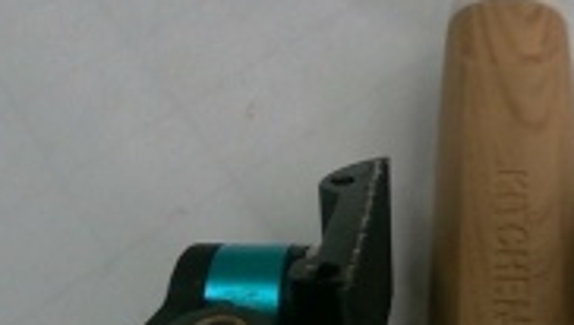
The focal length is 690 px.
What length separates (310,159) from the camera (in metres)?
0.125

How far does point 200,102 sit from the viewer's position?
0.135 metres

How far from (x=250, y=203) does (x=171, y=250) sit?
0.015 meters

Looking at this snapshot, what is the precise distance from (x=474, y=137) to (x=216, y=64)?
0.063 meters

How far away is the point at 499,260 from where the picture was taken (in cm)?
8.1

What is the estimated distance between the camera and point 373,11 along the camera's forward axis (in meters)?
0.139

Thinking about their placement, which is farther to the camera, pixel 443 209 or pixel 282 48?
pixel 282 48

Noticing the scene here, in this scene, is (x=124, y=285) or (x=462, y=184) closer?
(x=462, y=184)

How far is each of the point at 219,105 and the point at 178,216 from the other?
23 mm

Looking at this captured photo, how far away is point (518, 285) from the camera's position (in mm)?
79

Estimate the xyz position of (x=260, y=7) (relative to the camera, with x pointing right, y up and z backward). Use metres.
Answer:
(-0.005, 0.031, -0.144)

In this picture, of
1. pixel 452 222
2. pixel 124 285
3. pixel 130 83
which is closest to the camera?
pixel 452 222

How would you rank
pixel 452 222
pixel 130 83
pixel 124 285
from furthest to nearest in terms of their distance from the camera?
pixel 130 83 → pixel 124 285 → pixel 452 222

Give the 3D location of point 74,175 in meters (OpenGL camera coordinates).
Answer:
(-0.036, -0.002, -0.131)

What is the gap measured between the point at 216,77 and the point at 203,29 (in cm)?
1.2

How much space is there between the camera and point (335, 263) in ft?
0.226

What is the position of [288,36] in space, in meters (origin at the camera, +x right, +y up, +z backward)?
(0.001, 0.025, -0.139)

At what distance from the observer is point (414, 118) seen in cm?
12.5

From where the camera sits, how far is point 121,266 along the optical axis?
12.1 cm

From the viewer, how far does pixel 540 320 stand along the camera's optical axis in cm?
7.6

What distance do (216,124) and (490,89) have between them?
2.21 inches

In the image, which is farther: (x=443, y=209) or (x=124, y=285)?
(x=124, y=285)
